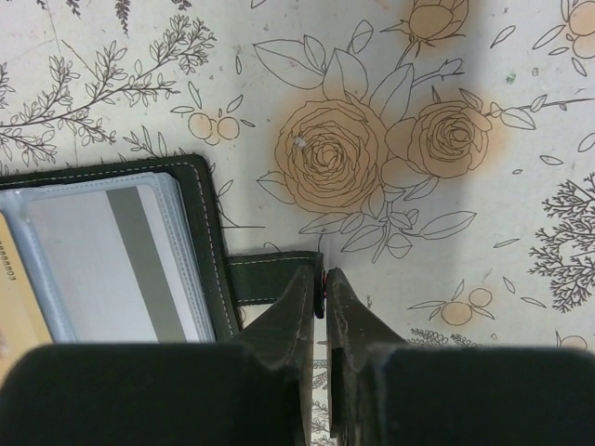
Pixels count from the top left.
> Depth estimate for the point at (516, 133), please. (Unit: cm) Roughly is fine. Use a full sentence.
The point at (516, 133) lies at roughly 13 cm from the camera.
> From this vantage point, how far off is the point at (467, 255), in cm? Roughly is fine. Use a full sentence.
From where the picture was taken, the point at (467, 255) is about 14 cm away.
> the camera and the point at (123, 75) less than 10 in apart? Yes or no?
Yes.
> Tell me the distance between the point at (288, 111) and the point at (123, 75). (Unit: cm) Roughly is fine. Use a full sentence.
The segment joining the point at (288, 111) and the point at (123, 75) has a length of 6 cm.
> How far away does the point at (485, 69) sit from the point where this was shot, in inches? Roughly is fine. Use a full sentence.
The point at (485, 69) sits 5 in from the camera.
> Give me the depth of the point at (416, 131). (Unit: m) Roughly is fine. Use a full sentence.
The point at (416, 131) is at a depth of 0.13 m.
